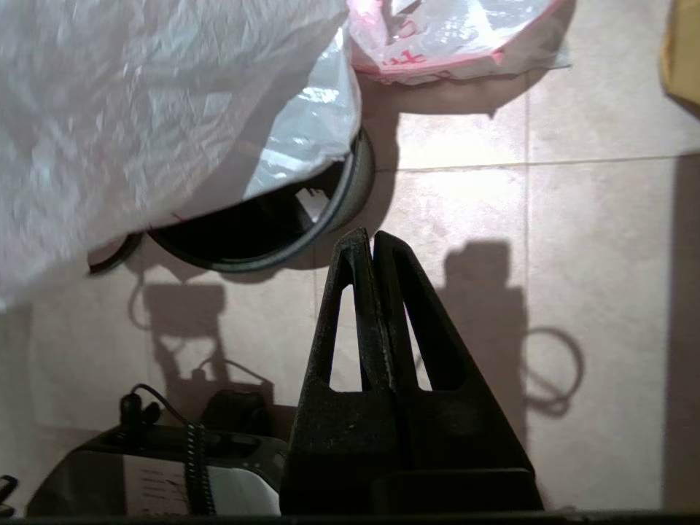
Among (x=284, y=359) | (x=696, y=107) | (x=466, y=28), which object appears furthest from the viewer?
(x=284, y=359)

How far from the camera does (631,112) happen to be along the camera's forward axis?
1.992 feet

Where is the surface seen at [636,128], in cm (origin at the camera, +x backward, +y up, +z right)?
(-60.8, 17.3, 36.9)

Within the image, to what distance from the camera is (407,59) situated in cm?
47.1

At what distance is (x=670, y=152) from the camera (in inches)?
23.78

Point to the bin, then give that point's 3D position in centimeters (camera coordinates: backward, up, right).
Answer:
(275,226), at (-68.3, 5.3, -11.2)

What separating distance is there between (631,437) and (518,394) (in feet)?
0.528

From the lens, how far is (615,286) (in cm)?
63.8

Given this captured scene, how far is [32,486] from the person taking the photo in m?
0.890

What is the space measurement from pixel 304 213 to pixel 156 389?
42.6 cm

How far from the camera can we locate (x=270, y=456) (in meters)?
0.533

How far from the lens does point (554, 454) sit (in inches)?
26.75

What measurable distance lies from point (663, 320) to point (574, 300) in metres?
0.114

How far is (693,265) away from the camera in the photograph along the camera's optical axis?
24.22 inches

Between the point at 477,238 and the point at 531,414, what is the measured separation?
26.8 centimetres

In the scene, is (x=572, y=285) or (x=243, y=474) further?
(x=572, y=285)

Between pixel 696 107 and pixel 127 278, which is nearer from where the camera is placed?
pixel 696 107

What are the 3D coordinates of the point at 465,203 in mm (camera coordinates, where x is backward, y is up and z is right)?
(-666, 83, 162)
